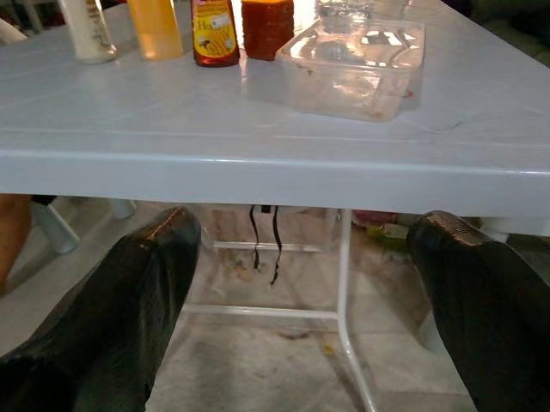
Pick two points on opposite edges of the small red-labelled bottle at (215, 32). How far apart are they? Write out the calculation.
Real size ~ 4.7 cm
Opposite edges: (192, 34), (235, 32)
Size in the image = sqrt((235 - 192)**2 + (34 - 32)**2) = 43 px
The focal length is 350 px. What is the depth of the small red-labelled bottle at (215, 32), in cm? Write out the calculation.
Depth = focal length * real size / size in the image = 350 * 4.7 / 43 = 38.3 cm
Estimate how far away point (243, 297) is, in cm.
100.2
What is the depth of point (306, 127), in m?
0.273
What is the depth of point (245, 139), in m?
0.258
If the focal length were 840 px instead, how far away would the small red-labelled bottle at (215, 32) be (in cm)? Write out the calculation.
Depth = focal length * real size / size in the image = 840 * 4.7 / 43 = 91.8 cm
